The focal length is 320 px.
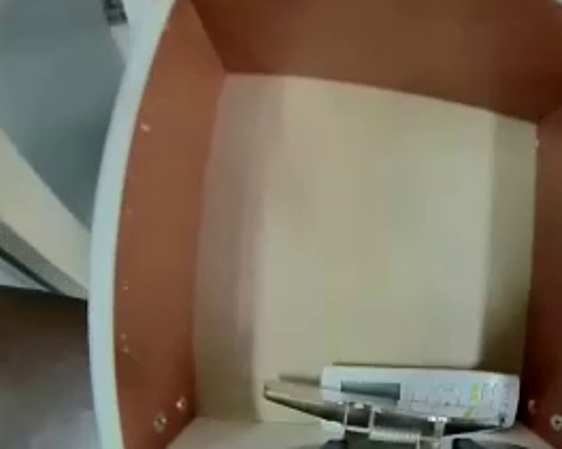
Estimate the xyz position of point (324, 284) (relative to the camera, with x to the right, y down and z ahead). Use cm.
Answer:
(2.9, 4.1, 22.2)

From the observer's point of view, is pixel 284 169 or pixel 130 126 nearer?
pixel 130 126

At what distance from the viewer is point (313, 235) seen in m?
0.23

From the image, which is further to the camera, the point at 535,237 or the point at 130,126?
the point at 535,237

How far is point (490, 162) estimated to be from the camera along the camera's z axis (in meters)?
0.21

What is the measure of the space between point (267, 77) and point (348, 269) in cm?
16.0

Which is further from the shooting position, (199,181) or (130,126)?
(199,181)

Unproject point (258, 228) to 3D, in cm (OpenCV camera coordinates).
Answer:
(-1.6, 0.3, 23.7)

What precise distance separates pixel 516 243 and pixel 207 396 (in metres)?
0.26

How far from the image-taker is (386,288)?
213 mm

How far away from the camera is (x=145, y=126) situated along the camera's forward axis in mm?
175

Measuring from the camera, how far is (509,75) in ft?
0.60

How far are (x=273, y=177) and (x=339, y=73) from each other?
91 millimetres

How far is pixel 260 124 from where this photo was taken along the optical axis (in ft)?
0.82

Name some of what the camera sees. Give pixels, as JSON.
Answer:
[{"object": "drawer", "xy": [162, 264]}, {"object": "metal handle", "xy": [388, 445]}]

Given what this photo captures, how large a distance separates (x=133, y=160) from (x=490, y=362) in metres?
0.26

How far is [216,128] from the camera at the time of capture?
25.6 cm

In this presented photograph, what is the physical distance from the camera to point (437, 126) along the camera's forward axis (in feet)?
0.74
